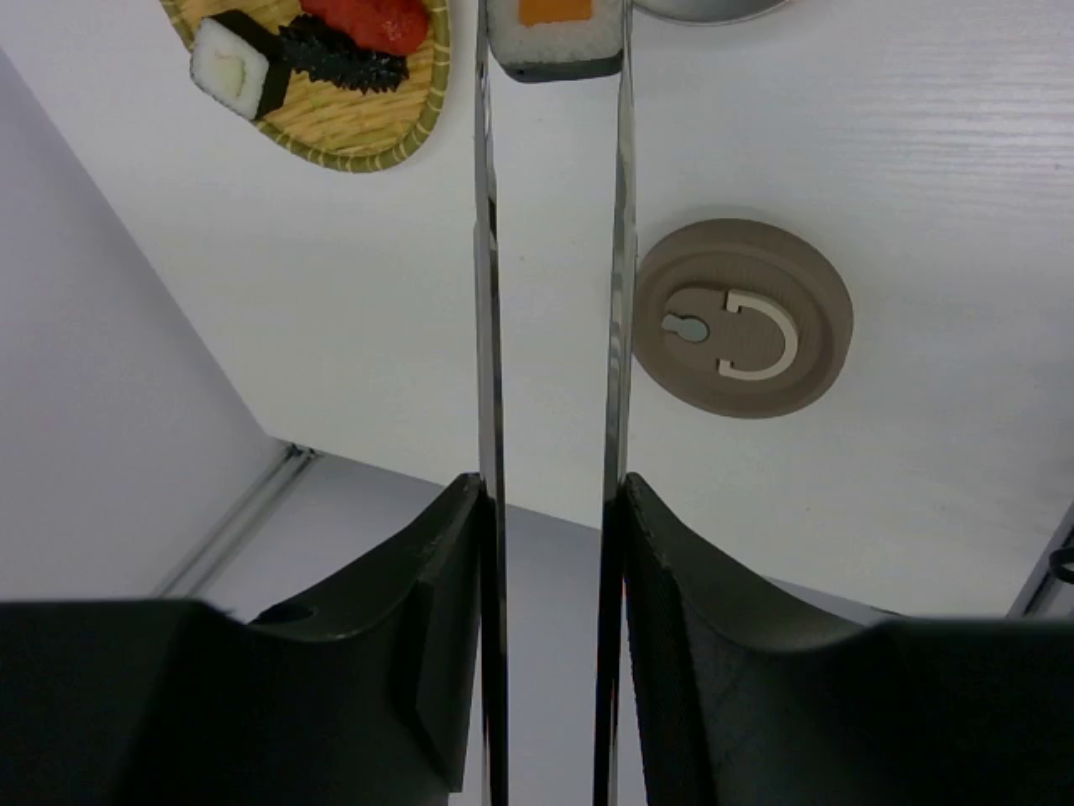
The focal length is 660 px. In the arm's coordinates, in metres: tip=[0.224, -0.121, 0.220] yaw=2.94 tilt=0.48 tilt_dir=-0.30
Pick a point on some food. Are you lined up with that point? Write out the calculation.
Food: pixel (319, 51)
Spot straight below the gripper: (781, 124)
Gap right in the image ≈ -0.212 m
Gap up in the image ≈ 0.011 m
Image right, in the arm's axes = (cos(yaw), sin(yaw)) = (cos(2.94), sin(2.94)) = (-0.980, 0.200)
Image up, in the arm's axes = (-sin(yaw), cos(yaw)) = (-0.200, -0.980)
Move = gap right × image right + gap up × image up = -0.212 × (-0.980, 0.200) + 0.011 × (-0.200, -0.980) = (0.206, -0.053) m
Goal = tip + move = (0.224, -0.121) + (0.206, -0.053) = (0.430, -0.174) m
Distance to move = √(0.206² + (-0.053)²) = 0.213 m
Lined up (within 0.02 m)? 0.213 ≥ 0.02, so no
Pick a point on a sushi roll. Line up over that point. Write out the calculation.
Sushi roll: pixel (240, 68)
Spot straight below the gripper: (781, 124)
Gap right in the image ≈ -0.266 m
Gap up in the image ≈ -0.002 m
Image right, in the arm's axes = (cos(yaw), sin(yaw)) = (cos(2.94), sin(2.94)) = (-0.980, 0.200)
Image up, in the arm's axes = (-sin(yaw), cos(yaw)) = (-0.200, -0.980)
Move = gap right × image right + gap up × image up = -0.266 × (-0.980, 0.200) + (-0.002) × (-0.200, -0.980) = (0.261, -0.051) m
Goal = tip + move = (0.224, -0.121) + (0.261, -0.051) = (0.485, -0.172) m
Distance to move = √(0.261² + (-0.051)²) = 0.266 m
Lined up already (within 0.02 m)? 0.266 ≥ 0.02, so no
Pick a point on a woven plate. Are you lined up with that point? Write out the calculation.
Woven plate: pixel (344, 130)
Spot straight below the gripper: (781, 124)
Gap right in the image ≈ -0.225 m
Gap up in the image ≈ -0.037 m
Image right, in the arm's axes = (cos(yaw), sin(yaw)) = (cos(2.94), sin(2.94)) = (-0.980, 0.200)
Image up, in the arm's axes = (-sin(yaw), cos(yaw)) = (-0.200, -0.980)
Move = gap right × image right + gap up × image up = -0.225 × (-0.980, 0.200) + (-0.037) × (-0.200, -0.980) = (0.228, -0.009) m
Goal = tip + move = (0.224, -0.121) + (0.228, -0.009) = (0.452, -0.130) m
Distance to move = √(0.228² + (-0.009)²) = 0.228 m
Lined up (within 0.02 m)? 0.228 ≥ 0.02, so no
